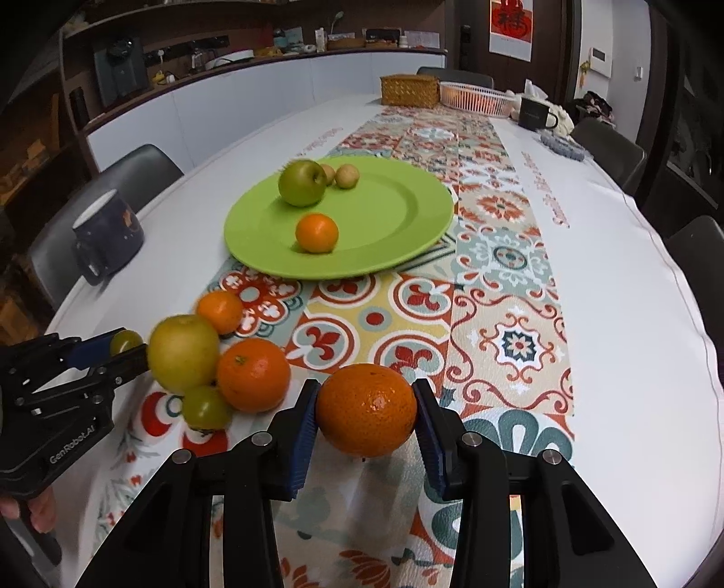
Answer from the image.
Could you estimate how far the wicker box seen at x=409, y=91 is from the camera in mm?
610 mm

how far away is the white basket seen at x=475, y=97 from the camera in this shot
Report lengths in mm.
591 mm

So how far away from us is the large orange seen at x=366, y=410 in this picture in mm?
94 mm

Which has more distance from the camera: the surface at x=405, y=347 or the patterned runner seen at x=507, y=258?
the patterned runner seen at x=507, y=258

Would you say the black mug seen at x=534, y=113 sits under 210 mm away from the camera? Yes or no?
no

